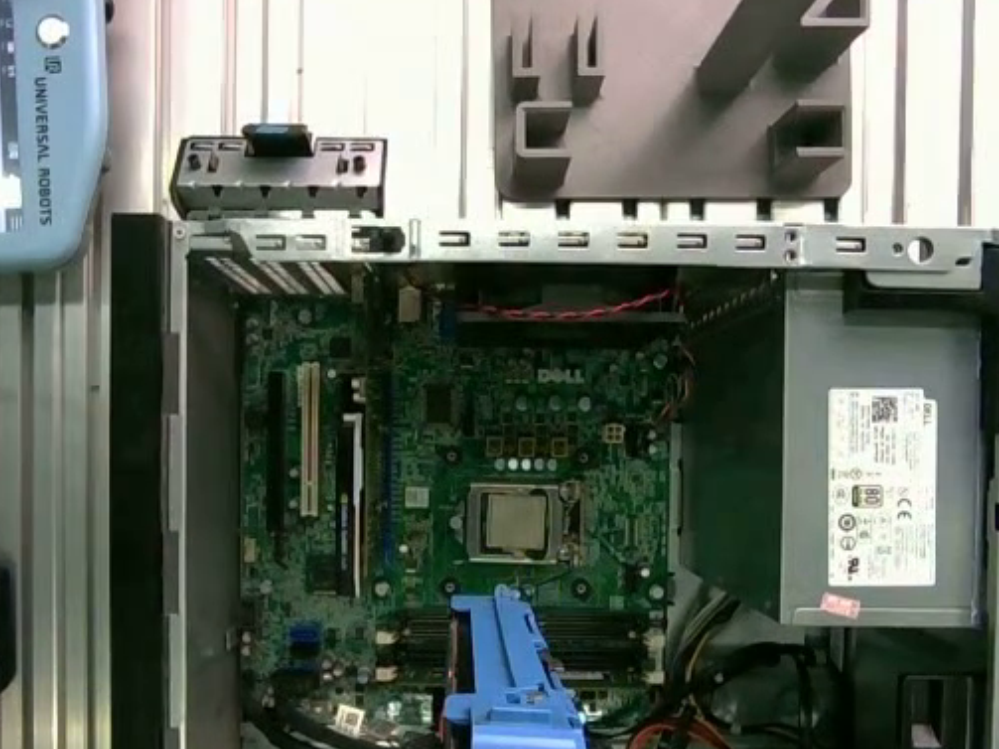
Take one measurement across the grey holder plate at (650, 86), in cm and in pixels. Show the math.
Actual size ≈ 20.7 cm
Opposite edges: (495, 86), (849, 86)
Apparent size = 849 - 495 = 354 px
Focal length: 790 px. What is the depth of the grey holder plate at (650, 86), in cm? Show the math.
Distance = focal length × actual size / apparent size = 790 × 20.7 / 354 = 46.2 cm
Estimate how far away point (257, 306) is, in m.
0.445
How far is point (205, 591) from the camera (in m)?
0.398
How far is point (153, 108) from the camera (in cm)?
46.0
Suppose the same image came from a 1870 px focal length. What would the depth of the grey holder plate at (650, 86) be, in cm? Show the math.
Distance = focal length × actual size / apparent size = 1870 × 20.7 / 354 = 109.3 cm
